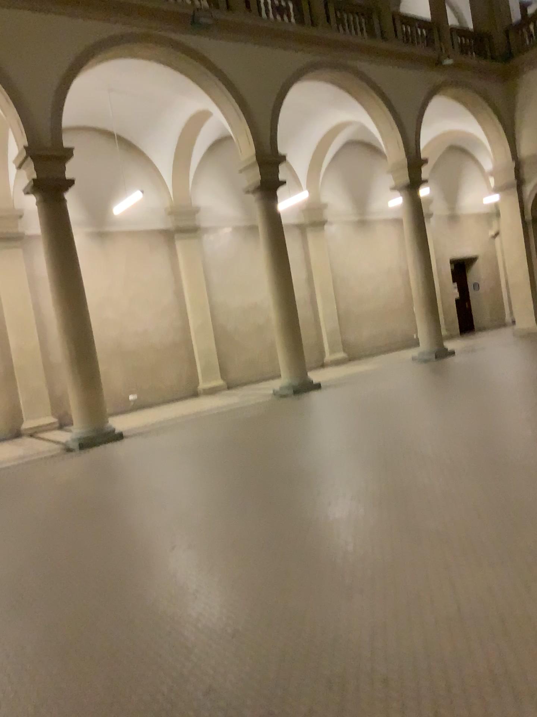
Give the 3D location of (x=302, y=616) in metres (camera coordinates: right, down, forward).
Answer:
(0.17, 1.31, 2.95)

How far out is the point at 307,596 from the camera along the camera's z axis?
124 inches

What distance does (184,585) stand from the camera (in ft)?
11.6

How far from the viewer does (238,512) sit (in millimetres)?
4785

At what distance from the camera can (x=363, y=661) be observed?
2490 millimetres

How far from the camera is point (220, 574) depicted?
3.63m

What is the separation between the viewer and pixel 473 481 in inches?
180

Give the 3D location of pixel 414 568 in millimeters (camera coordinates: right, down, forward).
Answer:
(814, 1206, 3301)

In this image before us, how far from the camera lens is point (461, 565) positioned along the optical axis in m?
3.25

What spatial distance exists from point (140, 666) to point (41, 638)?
2.41 ft

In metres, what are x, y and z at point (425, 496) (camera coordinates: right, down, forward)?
(1.18, 1.09, 4.46)

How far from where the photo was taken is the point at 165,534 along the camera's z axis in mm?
4539

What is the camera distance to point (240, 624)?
2965 mm

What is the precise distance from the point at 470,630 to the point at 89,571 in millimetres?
2523
